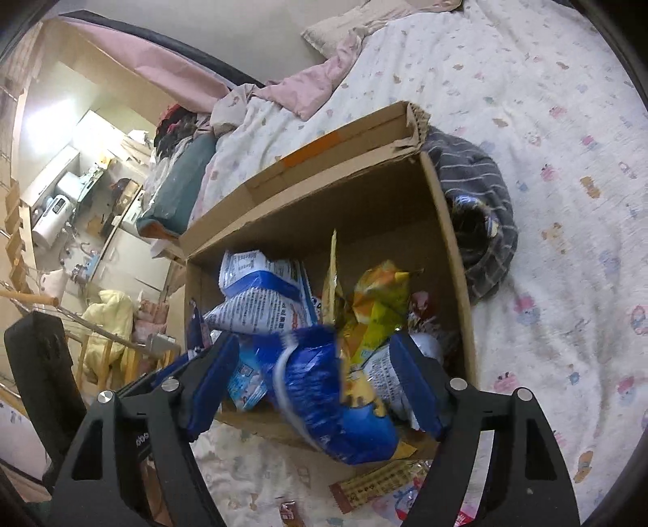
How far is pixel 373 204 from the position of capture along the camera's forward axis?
0.193 m

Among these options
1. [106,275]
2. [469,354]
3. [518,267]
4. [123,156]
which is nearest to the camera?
[469,354]

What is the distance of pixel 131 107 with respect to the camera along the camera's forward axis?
109.1 cm

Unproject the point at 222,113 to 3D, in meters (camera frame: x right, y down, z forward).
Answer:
(-0.311, -0.530, 0.686)

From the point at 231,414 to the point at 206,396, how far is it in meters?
0.183

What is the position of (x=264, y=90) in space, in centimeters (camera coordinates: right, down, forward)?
(-18.0, -65.1, 72.4)

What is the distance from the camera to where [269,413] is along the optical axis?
21.7cm

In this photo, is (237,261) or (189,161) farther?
(189,161)

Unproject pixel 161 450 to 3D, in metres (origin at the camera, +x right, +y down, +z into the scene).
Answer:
(-0.041, 0.048, 0.044)

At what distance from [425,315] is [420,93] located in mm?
394

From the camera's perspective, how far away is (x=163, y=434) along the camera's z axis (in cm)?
5.0

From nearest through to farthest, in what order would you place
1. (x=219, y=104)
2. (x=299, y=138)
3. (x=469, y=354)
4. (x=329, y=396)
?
1. (x=469, y=354)
2. (x=329, y=396)
3. (x=299, y=138)
4. (x=219, y=104)

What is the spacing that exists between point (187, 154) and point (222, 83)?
0.455 metres

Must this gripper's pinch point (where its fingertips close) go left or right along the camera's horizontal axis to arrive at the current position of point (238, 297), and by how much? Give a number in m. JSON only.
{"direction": "left", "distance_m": 0.066}

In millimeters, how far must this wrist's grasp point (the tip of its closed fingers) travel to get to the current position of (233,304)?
103

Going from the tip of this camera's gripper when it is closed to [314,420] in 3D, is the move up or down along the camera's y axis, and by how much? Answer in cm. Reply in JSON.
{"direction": "down", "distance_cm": 4.6}

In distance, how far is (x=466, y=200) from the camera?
17.3 centimetres

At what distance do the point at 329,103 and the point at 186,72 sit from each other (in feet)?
2.392

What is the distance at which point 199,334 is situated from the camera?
18.0 cm

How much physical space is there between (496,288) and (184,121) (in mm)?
1068

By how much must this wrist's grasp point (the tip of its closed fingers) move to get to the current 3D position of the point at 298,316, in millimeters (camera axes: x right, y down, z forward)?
(-15, 6, 96)

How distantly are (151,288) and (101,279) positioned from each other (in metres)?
0.581

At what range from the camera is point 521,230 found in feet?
0.575

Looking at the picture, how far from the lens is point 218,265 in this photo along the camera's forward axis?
0.957 feet

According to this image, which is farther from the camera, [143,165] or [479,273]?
[143,165]

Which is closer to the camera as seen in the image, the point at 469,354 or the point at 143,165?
the point at 469,354

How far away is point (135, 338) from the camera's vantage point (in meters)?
1.707
